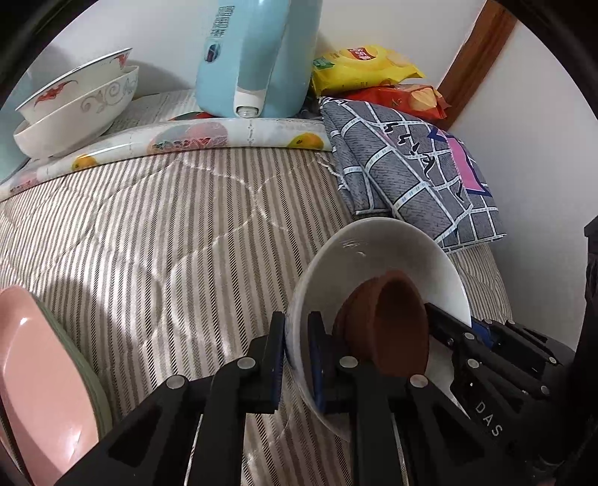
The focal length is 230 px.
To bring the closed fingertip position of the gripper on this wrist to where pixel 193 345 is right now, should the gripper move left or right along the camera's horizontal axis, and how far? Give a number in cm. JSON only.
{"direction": "left", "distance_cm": 6.4}

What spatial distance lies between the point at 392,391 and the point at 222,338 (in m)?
0.11

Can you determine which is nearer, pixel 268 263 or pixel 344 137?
pixel 268 263

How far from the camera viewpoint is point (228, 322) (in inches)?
5.52

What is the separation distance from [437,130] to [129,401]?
0.41m

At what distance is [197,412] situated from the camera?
62mm

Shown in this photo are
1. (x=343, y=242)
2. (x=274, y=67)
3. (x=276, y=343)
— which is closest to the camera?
(x=276, y=343)

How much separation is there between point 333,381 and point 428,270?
4.17 inches

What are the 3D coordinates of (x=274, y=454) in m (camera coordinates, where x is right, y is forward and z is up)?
(-0.013, 0.107, -0.123)

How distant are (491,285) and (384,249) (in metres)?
0.25

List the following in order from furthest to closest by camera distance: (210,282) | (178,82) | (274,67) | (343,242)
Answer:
(178,82) → (274,67) → (210,282) → (343,242)

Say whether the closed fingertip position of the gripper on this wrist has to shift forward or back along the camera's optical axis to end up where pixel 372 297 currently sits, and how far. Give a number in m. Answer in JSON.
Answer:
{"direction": "back", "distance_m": 0.027}

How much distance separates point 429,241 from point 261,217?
0.13m

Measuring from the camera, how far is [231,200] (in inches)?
7.23

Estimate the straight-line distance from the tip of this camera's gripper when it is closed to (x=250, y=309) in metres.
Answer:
0.04

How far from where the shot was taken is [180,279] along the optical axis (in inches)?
5.68

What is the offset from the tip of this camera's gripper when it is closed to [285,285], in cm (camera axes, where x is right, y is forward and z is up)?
(-0.7, 3.1, 1.7)

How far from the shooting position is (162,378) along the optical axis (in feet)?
0.37

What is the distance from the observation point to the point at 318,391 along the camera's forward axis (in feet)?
0.23

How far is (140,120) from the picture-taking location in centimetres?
20.8

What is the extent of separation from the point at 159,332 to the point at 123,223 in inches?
3.81

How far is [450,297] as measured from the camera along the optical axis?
130 millimetres

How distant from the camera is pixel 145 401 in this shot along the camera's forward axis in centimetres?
5.2

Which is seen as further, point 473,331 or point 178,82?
point 178,82

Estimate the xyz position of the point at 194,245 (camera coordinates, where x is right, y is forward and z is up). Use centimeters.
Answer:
(-7.4, 15.8, 1.1)

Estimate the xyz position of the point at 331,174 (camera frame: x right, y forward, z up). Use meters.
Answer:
(0.037, 0.220, 0.087)

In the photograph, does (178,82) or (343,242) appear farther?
(178,82)
